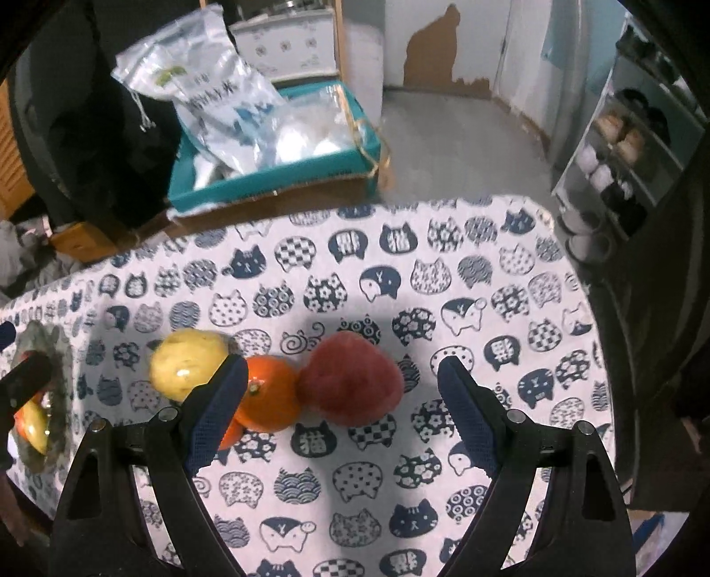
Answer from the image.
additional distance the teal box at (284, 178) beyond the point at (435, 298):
129 mm.
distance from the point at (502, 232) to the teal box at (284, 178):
306 mm.
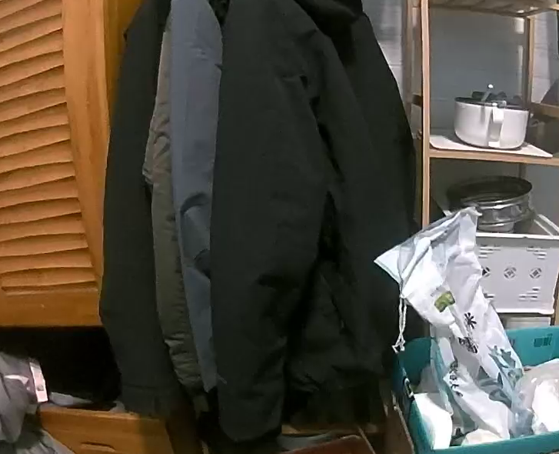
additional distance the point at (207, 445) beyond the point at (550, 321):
146 mm.
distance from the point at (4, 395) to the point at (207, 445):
472 mm.
